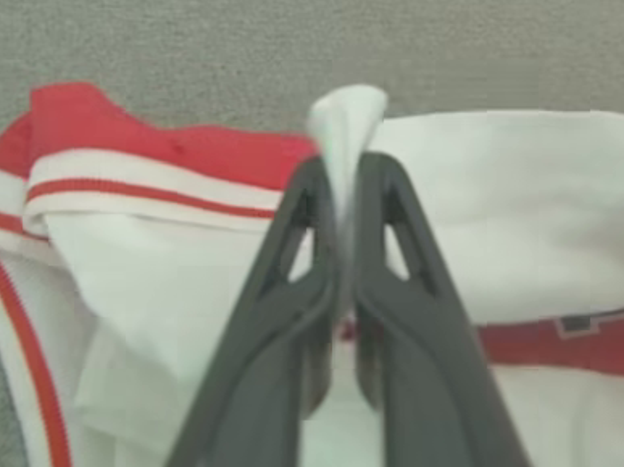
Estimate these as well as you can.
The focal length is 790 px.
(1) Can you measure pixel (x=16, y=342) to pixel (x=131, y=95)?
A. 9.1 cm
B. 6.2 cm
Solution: A.
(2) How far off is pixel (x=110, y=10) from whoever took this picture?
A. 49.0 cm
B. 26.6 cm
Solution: B.
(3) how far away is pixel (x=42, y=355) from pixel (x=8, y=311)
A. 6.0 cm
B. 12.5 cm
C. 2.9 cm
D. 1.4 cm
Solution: D.
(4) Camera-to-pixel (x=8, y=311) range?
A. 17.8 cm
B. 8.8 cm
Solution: A.
